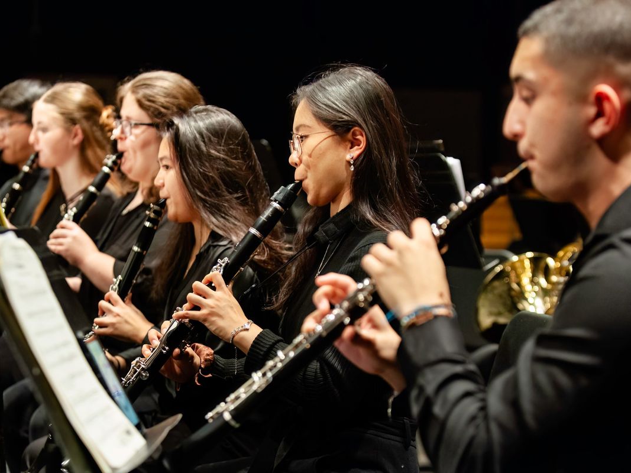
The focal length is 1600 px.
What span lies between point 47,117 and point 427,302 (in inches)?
193

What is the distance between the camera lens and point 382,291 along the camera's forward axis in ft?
7.83

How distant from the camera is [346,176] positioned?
3.91 m

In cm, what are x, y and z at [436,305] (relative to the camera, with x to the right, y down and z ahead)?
(17, 10, 232)

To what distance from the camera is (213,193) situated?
4.73 meters

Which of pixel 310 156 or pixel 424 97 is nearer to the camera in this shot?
pixel 310 156

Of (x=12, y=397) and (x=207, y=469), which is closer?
(x=207, y=469)

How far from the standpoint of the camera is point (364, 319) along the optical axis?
264cm

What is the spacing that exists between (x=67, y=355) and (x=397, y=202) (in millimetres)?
1598

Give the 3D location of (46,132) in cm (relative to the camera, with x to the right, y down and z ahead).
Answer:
(-118, -46, 699)

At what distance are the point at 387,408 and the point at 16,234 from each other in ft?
4.67

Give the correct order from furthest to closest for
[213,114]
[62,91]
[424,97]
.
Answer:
[424,97] → [62,91] → [213,114]

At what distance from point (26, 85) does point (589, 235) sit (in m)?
6.14

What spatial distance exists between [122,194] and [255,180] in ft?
5.88

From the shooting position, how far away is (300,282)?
4082 mm

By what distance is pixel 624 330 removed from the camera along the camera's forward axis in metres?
2.01

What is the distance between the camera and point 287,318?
3.94m

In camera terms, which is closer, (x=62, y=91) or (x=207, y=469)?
(x=207, y=469)

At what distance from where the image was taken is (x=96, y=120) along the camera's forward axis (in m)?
7.14

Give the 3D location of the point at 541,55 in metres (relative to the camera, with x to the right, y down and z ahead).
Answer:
(0.32, -0.26, 2.29)

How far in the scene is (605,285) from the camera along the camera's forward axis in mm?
2049

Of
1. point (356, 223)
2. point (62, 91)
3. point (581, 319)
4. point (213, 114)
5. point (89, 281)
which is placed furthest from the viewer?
point (62, 91)

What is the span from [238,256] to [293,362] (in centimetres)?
135
